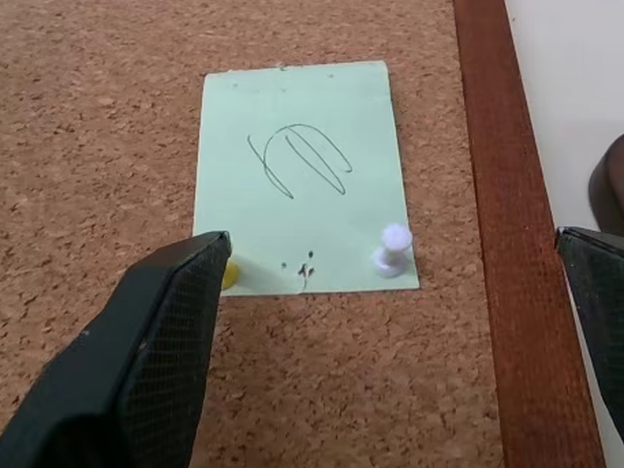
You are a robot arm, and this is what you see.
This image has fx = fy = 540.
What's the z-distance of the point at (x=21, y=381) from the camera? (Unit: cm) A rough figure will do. 10
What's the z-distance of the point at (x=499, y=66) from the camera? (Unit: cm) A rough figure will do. 16
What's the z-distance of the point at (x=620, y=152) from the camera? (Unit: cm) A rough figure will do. 14
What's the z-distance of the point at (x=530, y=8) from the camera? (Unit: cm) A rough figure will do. 20
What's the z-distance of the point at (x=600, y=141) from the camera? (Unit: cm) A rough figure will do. 16
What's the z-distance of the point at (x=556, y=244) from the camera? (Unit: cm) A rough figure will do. 12
